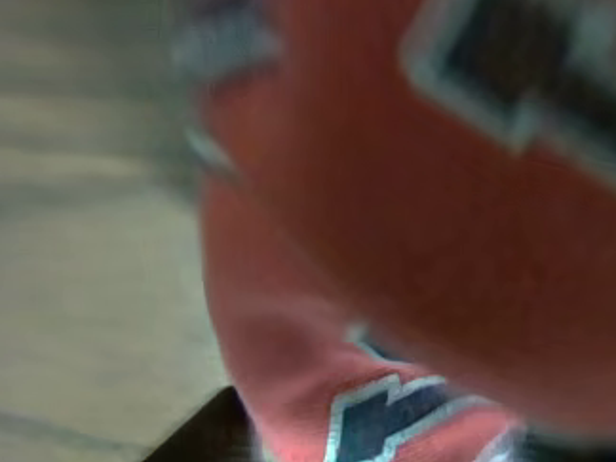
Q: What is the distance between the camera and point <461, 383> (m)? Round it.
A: I'd say 0.09 m.
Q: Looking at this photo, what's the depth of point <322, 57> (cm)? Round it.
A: Its depth is about 8 cm.
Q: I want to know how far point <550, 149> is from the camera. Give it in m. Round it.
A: I'd say 0.07 m.
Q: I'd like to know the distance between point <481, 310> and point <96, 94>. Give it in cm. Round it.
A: They're about 7 cm apart.
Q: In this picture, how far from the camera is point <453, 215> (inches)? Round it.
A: It's about 3 in away.
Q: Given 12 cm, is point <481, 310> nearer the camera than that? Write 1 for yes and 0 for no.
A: 1
